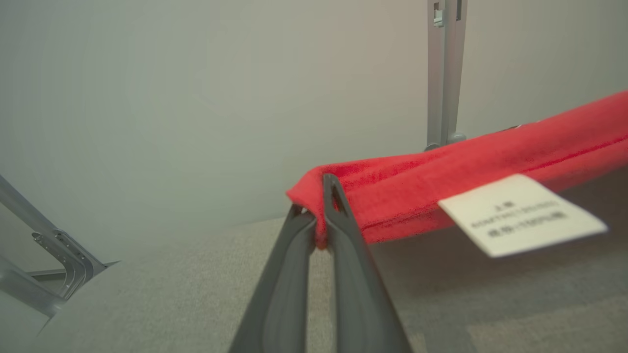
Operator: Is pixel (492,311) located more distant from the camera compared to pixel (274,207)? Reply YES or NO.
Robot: NO
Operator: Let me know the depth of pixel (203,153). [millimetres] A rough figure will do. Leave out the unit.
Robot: 504
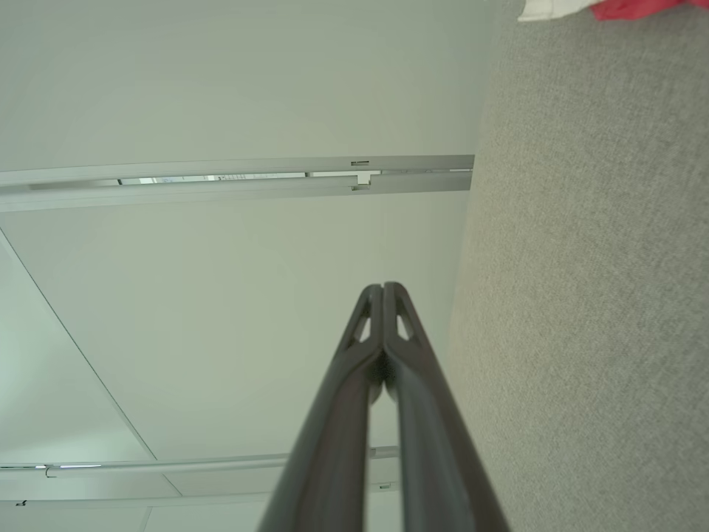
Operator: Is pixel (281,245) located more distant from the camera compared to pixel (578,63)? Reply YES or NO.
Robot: YES
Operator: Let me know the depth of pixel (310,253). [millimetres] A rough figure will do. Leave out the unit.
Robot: 782
